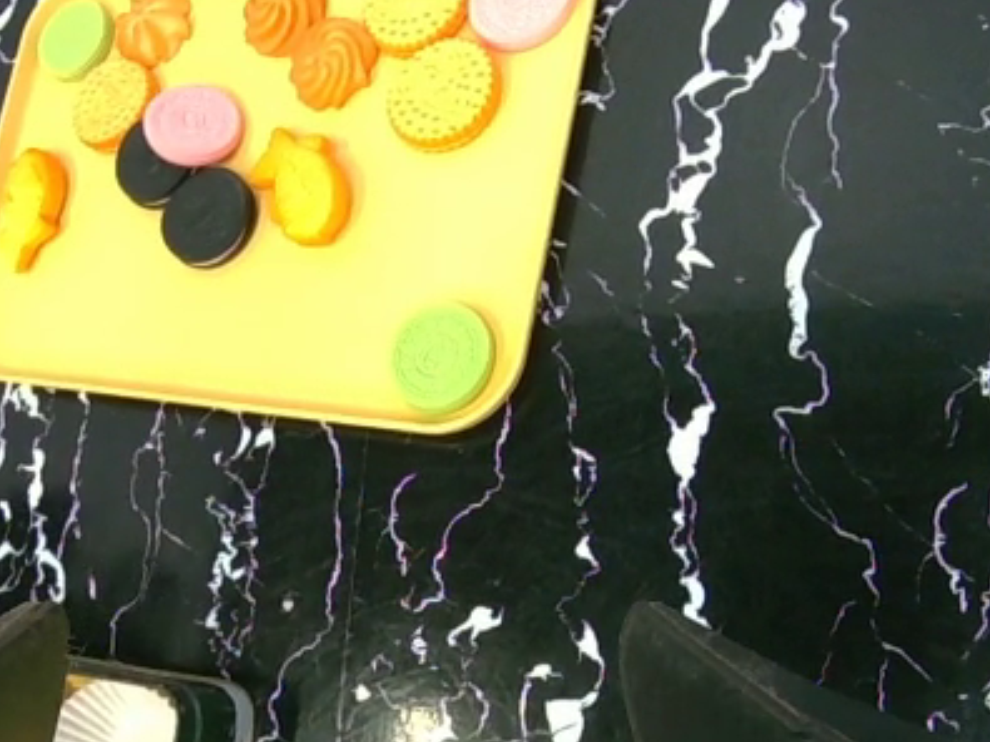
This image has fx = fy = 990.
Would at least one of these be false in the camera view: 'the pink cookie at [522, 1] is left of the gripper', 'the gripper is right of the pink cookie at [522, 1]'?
yes

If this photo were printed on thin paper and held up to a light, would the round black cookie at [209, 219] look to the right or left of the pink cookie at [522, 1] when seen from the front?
left

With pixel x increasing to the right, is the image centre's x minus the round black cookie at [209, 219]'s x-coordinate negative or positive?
positive

